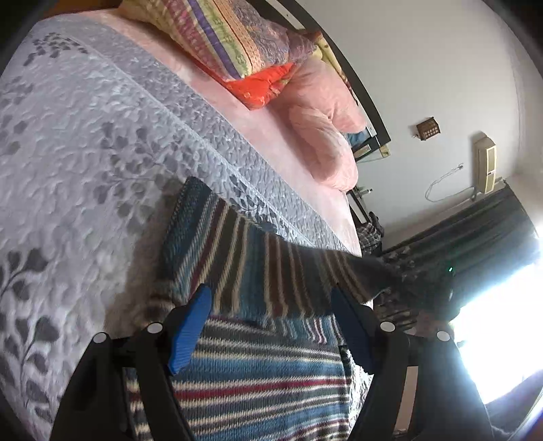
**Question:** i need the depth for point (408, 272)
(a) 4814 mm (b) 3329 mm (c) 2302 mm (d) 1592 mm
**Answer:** c

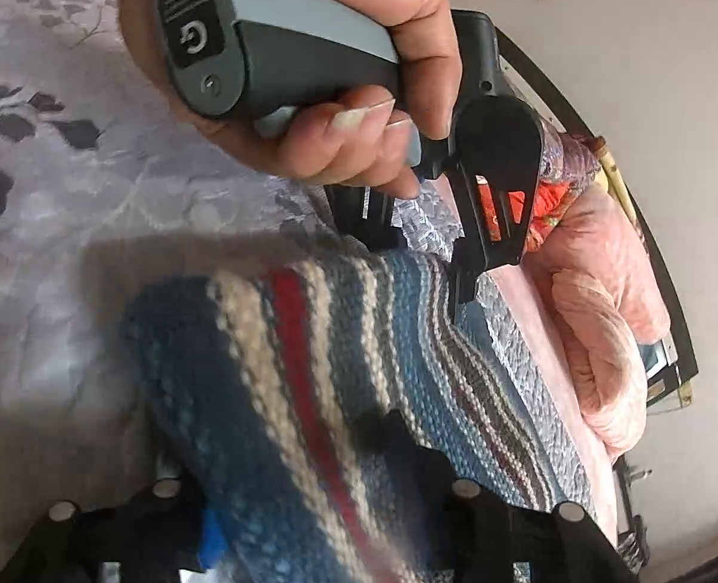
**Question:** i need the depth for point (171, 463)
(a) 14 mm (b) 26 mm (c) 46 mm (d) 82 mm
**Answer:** d

